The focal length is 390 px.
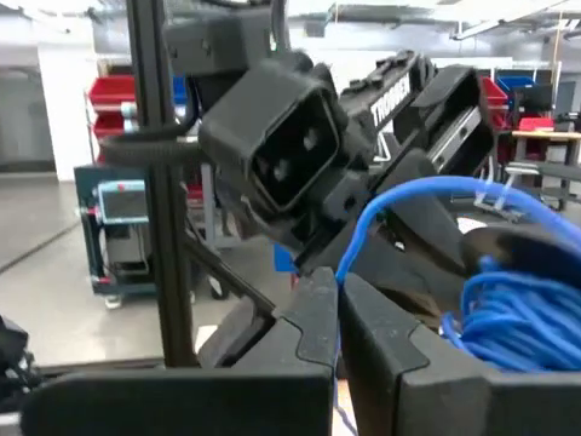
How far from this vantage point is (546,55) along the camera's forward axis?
16.060ft

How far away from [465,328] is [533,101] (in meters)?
4.790

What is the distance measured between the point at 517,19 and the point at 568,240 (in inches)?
235.32

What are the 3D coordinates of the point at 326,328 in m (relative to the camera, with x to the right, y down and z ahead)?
(0.007, 0.020, 0.071)

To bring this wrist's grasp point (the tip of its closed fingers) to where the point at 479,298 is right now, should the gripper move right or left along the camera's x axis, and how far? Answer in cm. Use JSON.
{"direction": "right", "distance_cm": 3.8}

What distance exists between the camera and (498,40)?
16.054 feet

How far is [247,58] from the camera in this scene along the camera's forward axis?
0.201 meters

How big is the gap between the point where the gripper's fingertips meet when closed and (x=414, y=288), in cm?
4.7

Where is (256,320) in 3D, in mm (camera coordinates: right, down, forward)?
(-14, 41, 157)

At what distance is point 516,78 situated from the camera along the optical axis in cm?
440.1

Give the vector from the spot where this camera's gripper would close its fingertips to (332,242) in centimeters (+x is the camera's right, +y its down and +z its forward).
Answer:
(0.3, -0.9, 4.8)

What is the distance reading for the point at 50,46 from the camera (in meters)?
4.903

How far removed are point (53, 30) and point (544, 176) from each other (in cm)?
568.2

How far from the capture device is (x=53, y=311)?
2.333 metres

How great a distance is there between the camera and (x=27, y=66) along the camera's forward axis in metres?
4.940

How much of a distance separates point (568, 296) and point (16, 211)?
5.549 meters

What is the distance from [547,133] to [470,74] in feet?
12.296

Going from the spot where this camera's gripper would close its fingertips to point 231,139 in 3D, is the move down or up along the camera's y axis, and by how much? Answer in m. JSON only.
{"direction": "up", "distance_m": 0.049}

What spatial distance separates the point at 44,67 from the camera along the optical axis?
4952 mm

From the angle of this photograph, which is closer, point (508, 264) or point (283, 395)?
point (283, 395)

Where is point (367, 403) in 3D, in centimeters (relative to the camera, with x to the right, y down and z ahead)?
(1.5, 3.6, 7.6)

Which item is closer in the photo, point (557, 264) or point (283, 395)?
point (283, 395)

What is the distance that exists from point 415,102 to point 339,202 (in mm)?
65

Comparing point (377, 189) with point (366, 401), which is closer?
point (366, 401)

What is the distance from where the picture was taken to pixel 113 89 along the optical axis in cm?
366.8

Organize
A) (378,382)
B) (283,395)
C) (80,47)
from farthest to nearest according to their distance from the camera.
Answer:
(80,47), (378,382), (283,395)

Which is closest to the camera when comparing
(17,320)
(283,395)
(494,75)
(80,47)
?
(283,395)
